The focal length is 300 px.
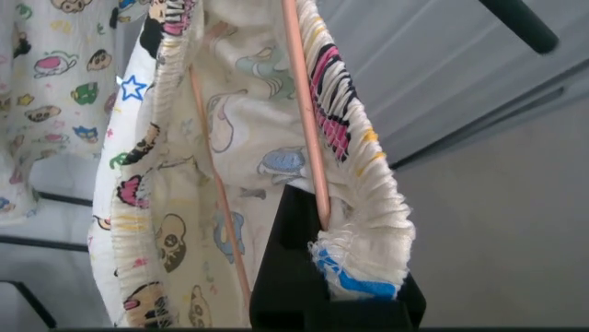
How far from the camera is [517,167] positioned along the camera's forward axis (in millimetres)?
1020

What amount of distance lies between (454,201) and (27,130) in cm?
130.0

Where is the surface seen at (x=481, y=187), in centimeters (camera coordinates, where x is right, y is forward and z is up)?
(71.4, 109.9, -8.8)

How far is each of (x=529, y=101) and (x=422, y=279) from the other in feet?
2.65

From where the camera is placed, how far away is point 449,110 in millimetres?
1307

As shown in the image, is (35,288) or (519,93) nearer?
(35,288)

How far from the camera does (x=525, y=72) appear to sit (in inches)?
42.74

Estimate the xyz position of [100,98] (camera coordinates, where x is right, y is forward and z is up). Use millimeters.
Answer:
(-353, 548, 122)

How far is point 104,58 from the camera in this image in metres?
0.50

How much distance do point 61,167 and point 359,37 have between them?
105.3 cm

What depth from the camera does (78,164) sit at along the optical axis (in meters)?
0.98

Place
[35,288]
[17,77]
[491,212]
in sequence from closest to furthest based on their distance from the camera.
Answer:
[17,77], [35,288], [491,212]

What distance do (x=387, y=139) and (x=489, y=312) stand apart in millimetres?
861

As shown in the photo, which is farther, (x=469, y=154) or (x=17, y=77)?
(x=469, y=154)

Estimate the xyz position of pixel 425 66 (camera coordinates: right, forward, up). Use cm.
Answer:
(49.4, 108.3, 35.6)

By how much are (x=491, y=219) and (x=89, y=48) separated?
4.089 ft

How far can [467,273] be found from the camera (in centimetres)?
106.3

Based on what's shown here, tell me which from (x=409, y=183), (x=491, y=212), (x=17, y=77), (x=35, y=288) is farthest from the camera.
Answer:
(x=409, y=183)

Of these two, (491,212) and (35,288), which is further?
(491,212)

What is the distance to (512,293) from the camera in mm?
948

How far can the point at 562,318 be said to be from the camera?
33.03 inches

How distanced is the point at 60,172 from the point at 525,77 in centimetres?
166.3

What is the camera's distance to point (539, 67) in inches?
41.65
